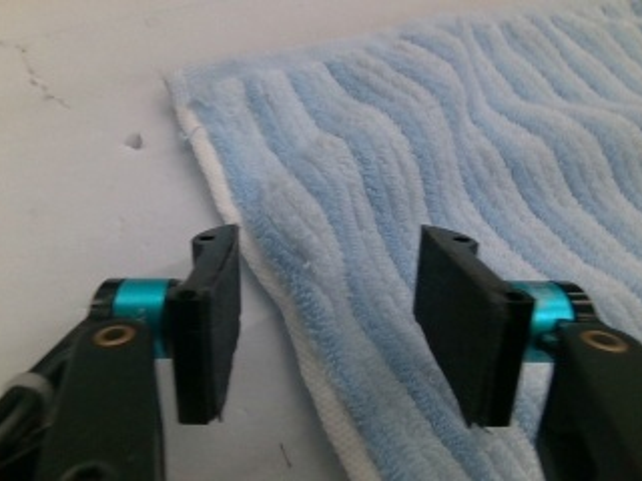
Input: Find the depth of the point at (x=45, y=303). Use cm. A rough figure will do.
Output: 11 cm
Input: Depth comparison between the point at (x=466, y=35) and the point at (x=25, y=347): which is farther?
Output: the point at (x=466, y=35)
Input: how far is it the point at (x=466, y=35) to the point at (x=25, y=347)
Use cm. A rough figure will do.
Output: 21 cm
Input: The point at (x=177, y=217) is how far from the camera? Use cm. A rough figure will do.
Output: 13 cm
